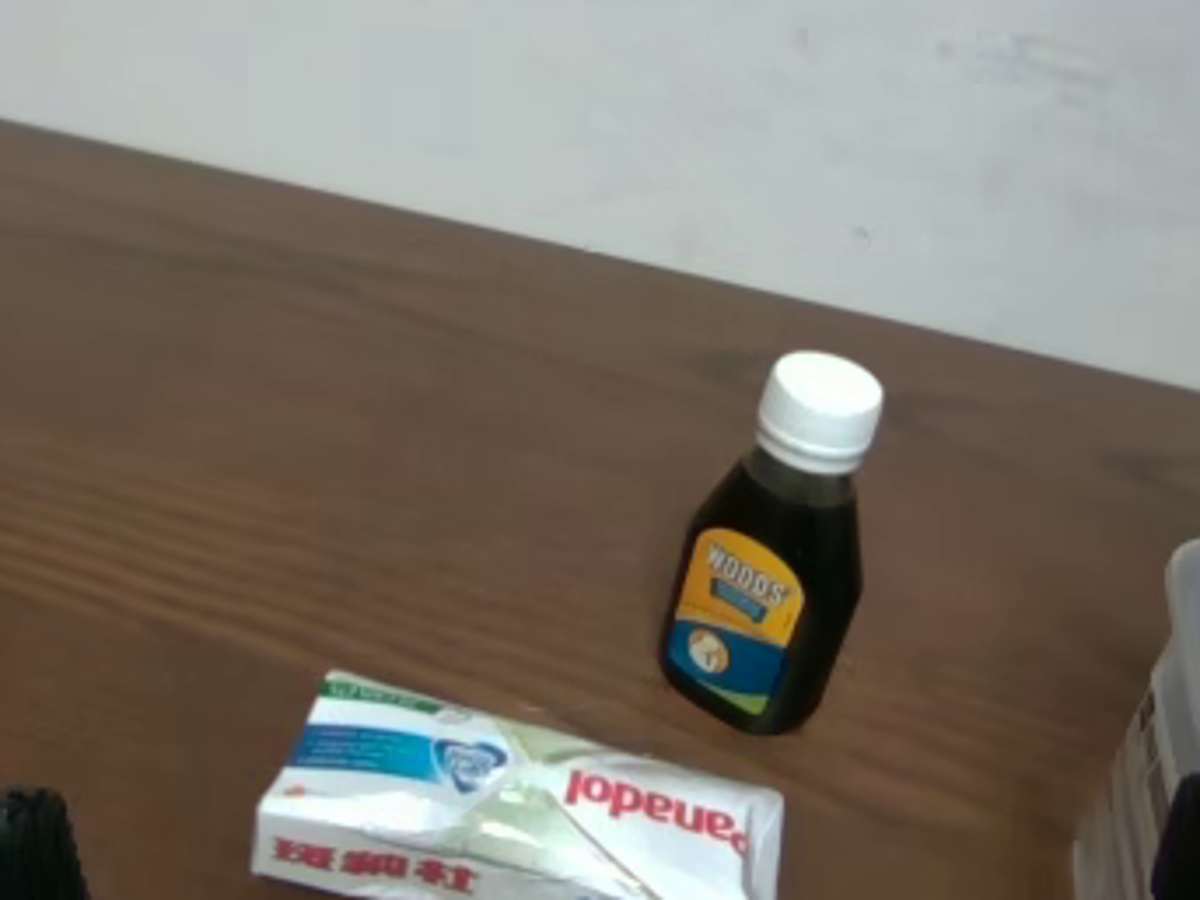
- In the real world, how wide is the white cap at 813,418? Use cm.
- 3.0 centimetres
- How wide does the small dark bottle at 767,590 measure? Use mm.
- 46 millimetres
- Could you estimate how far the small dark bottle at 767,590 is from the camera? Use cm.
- 31.4 centimetres
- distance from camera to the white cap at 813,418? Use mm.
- 290 millimetres
